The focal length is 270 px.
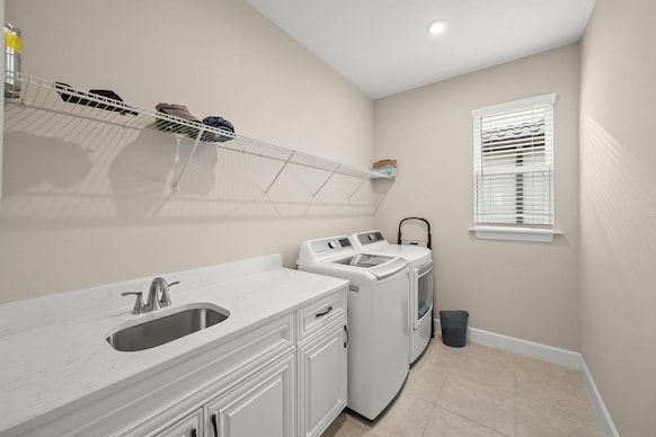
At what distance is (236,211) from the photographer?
1.77m

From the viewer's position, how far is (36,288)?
1059 mm

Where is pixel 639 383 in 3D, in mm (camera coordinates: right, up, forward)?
(1377, -728, 1173)

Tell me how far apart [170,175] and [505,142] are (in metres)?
2.71

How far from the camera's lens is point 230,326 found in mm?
1040

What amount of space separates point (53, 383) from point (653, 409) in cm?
207

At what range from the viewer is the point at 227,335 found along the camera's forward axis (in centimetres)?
98

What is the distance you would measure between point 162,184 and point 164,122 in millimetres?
310

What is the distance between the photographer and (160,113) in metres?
1.22

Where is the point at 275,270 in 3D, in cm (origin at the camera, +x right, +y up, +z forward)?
(-37, -37, 193)

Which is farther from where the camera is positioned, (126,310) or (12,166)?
(126,310)

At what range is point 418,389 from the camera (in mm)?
1993

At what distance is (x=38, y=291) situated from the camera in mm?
1064

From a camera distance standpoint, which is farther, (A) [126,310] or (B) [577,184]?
(B) [577,184]

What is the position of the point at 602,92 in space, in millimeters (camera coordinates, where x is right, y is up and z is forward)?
(1682, 771, 1610)

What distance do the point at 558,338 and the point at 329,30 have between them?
3.14 metres

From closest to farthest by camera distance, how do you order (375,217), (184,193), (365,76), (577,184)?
(184,193) → (577,184) → (365,76) → (375,217)

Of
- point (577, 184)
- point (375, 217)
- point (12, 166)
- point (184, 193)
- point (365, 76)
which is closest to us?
point (12, 166)

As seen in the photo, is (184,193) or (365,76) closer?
(184,193)

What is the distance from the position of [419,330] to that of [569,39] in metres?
2.66

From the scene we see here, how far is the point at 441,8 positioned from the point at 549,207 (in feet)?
5.94

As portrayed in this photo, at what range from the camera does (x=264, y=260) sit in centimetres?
190

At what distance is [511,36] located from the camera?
2081mm
